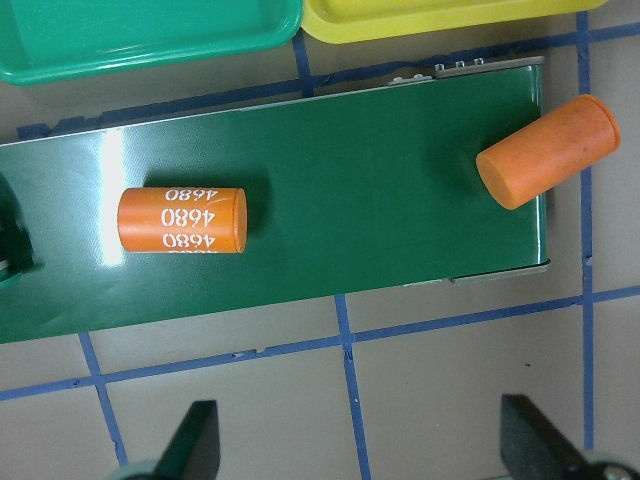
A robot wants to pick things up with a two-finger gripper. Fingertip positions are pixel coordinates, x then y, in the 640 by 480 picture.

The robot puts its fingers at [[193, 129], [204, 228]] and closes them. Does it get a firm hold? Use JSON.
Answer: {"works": false, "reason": "finger_hits_object"}

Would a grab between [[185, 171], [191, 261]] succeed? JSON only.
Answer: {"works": true}

